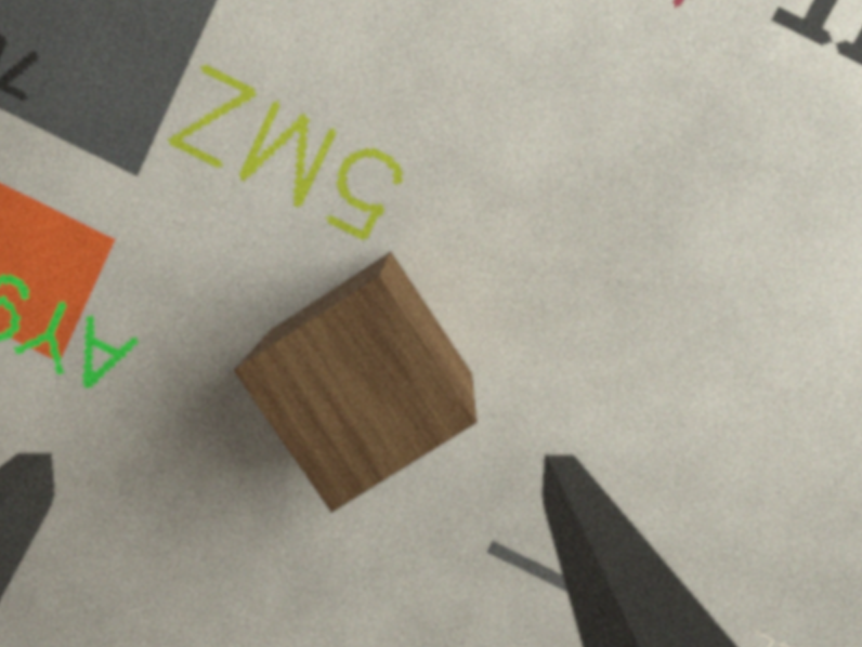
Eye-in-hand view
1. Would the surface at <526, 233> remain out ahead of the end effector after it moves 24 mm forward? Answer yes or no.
Yes.
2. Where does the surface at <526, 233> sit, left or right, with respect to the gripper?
Right.
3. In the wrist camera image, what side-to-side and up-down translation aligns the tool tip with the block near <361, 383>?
Right by 9 mm, up by 3 mm.
